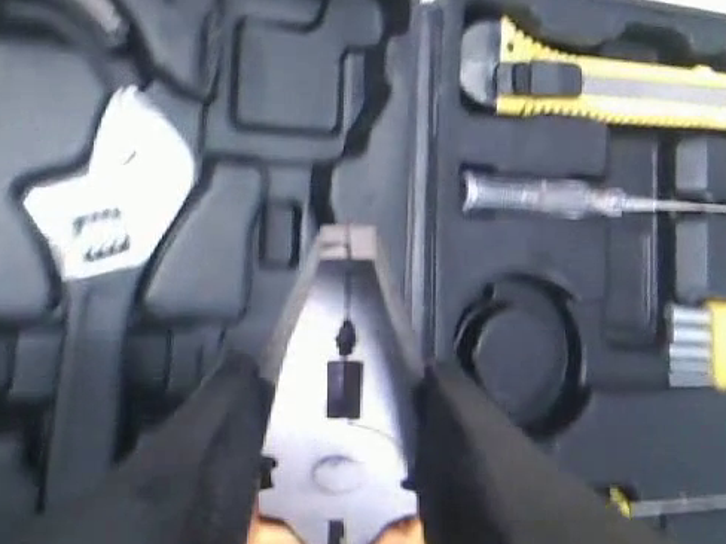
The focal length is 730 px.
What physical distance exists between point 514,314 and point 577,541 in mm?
221

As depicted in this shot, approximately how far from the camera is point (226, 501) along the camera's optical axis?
0.074 meters

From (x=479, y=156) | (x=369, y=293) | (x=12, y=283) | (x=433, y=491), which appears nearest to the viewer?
(x=433, y=491)

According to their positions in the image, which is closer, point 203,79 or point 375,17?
point 203,79

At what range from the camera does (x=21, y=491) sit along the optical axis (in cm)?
21.7

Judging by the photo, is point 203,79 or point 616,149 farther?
point 616,149

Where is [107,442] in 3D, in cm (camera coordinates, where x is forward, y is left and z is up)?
(22.4, 7.8, -5.2)

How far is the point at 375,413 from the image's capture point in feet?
0.368

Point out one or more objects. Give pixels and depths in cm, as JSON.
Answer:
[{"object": "yellow-black utility knife", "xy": [633, 88], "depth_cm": 30.5}, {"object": "thin tester", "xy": [588, 199], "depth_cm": 29.3}, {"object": "pliers", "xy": [342, 303], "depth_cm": 10.9}]

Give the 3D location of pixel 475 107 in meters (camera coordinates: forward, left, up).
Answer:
(0.287, -0.044, 0.064)

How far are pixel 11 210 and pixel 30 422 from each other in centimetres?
6.5

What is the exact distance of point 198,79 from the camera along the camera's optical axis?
0.772 feet

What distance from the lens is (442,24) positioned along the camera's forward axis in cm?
26.5

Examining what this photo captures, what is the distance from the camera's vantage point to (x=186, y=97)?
240mm

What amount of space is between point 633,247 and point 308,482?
236mm

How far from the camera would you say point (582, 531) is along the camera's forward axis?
7.3 cm

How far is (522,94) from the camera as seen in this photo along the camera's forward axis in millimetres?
288

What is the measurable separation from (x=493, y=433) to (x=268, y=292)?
167mm
